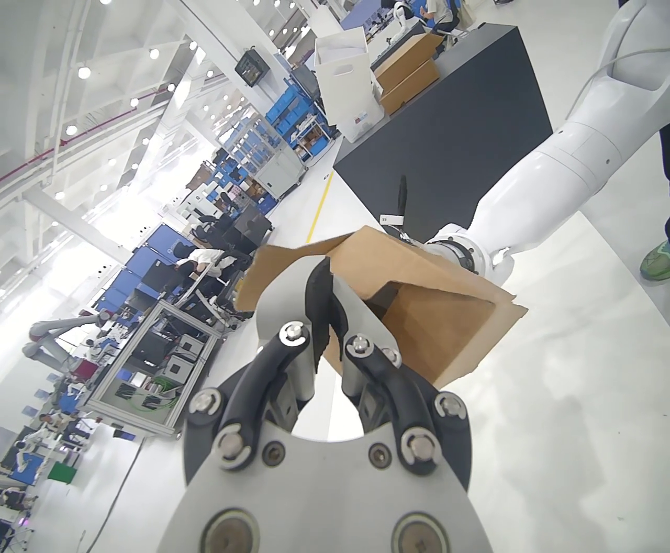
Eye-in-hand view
Pixel (450, 59) has a depth from the camera of 871 mm.
Pixel (518, 75) has a depth from the camera of 735 mm.
Pixel (279, 191) has a depth from the camera of 6209 mm.
Pixel (152, 354) has a depth from the camera of 3070 mm.
Pixel (590, 288) has a depth from the camera of 376 mm.
